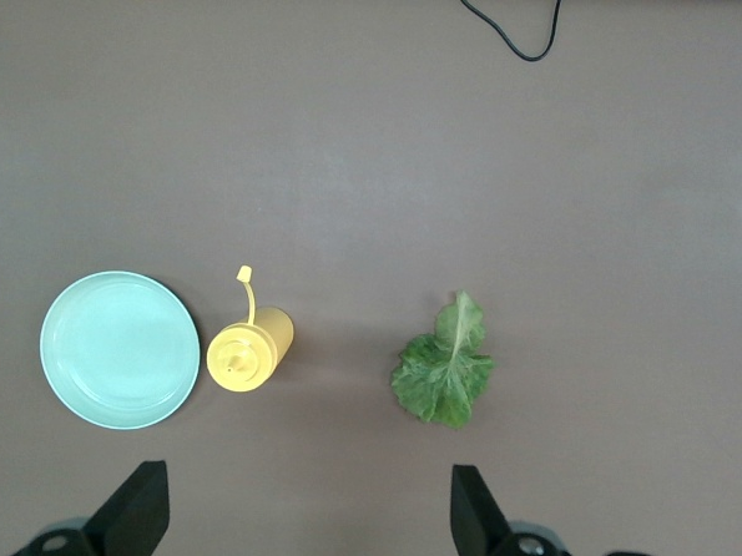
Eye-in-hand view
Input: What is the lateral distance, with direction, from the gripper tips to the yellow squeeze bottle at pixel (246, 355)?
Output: left: 7.8 centimetres
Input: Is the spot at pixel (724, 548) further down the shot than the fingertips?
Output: yes
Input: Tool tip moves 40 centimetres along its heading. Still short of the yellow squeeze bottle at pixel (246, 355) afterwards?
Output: no
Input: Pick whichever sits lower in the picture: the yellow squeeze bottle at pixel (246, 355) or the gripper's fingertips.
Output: the gripper's fingertips
